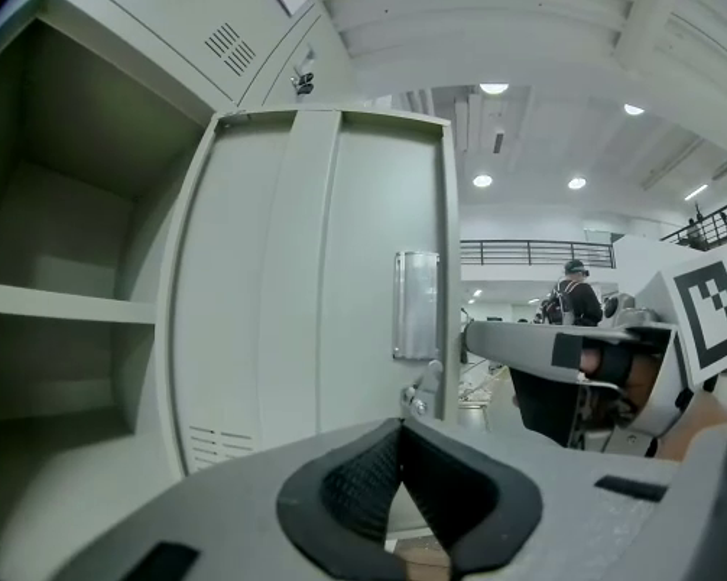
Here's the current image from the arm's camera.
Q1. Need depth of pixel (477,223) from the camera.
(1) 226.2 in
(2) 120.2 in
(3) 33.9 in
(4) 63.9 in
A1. 1

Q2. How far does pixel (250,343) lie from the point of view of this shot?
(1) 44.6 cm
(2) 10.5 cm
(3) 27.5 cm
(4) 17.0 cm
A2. 4

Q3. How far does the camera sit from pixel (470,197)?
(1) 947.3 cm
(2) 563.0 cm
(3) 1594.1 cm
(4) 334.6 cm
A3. 2

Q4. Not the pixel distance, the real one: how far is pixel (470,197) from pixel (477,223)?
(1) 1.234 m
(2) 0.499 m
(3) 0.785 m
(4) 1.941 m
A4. 3

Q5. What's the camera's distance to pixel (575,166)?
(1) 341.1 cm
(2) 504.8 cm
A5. 1

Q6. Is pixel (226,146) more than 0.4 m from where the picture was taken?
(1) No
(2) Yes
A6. 1

